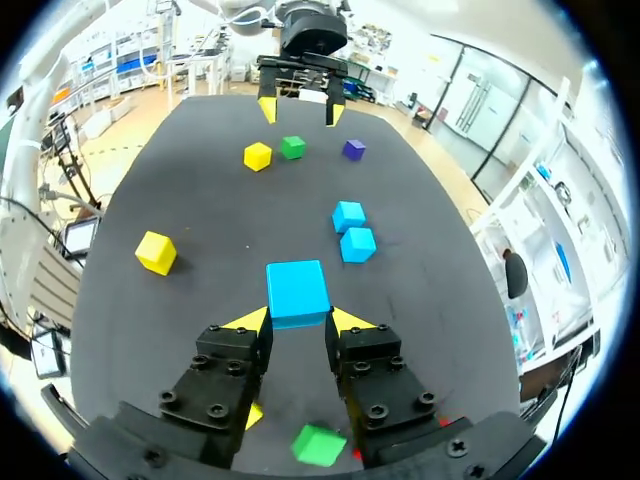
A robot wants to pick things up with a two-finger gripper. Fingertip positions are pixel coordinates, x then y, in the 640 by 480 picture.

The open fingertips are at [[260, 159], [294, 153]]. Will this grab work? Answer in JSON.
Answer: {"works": false, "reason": "finger_hits_object"}

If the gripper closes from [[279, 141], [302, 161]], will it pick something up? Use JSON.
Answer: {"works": true}

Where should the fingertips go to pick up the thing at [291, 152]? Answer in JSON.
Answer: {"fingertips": [[274, 153], [309, 148]]}

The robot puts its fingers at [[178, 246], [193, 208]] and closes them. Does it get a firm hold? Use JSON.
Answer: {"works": false, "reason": "finger_hits_object"}

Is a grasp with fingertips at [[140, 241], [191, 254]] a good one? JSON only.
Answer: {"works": true}

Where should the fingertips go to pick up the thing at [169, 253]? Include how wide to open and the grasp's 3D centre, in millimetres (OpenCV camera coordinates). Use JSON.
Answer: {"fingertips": [[150, 278], [172, 240]], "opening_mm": 50, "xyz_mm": [-153, 27, 184]}

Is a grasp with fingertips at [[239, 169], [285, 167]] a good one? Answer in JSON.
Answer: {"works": false, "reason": "slips"}

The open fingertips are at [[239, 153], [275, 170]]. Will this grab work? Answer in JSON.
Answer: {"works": true}

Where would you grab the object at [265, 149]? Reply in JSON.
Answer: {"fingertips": [[235, 161], [279, 160]]}

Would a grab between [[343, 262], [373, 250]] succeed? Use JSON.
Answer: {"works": true}

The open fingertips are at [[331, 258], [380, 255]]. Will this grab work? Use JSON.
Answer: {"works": true}

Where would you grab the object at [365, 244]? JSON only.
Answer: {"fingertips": [[326, 251], [377, 242]]}

